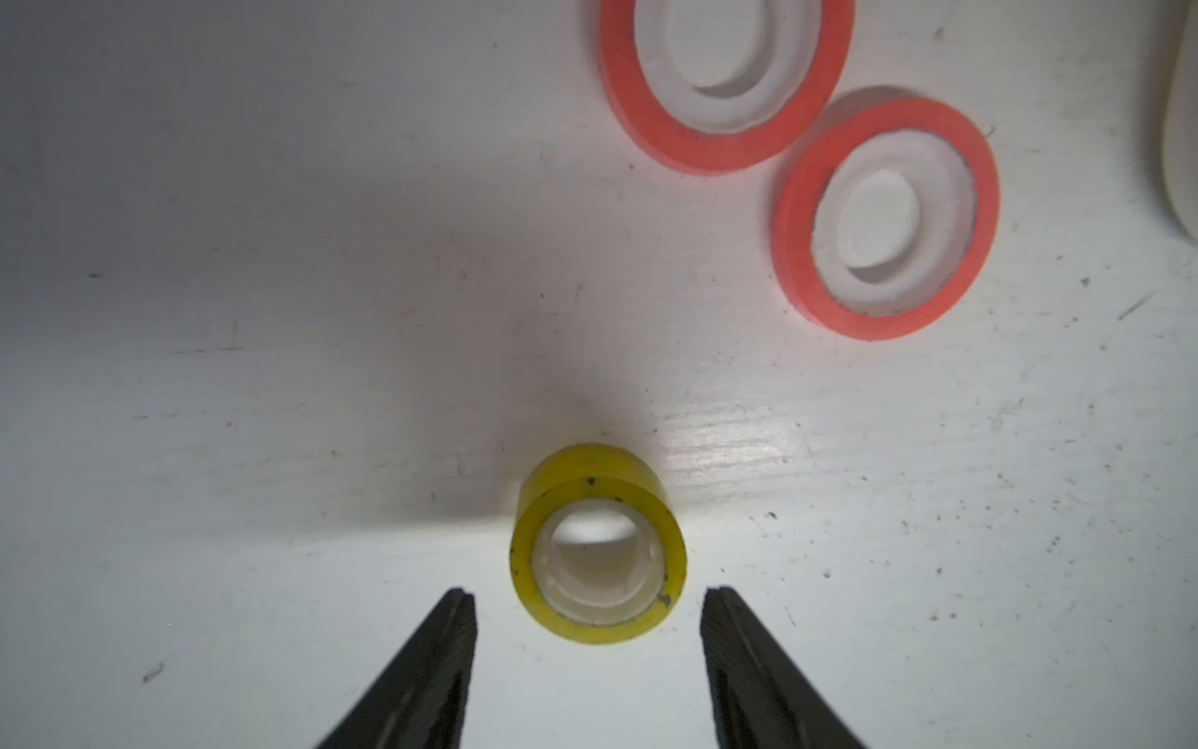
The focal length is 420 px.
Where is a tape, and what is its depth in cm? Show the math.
Position in the image: (580, 482)
Edge pixels: (511, 544), (683, 544)
Apparent span = 683 - 511 = 172 px
Physical span ≈ 4.2 cm
Depth = focal length × physical span / apparent span = 420 × 4.2 / 172 = 10.3 cm
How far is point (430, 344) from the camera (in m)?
0.108
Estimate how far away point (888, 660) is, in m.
0.141
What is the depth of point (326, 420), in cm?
11.1
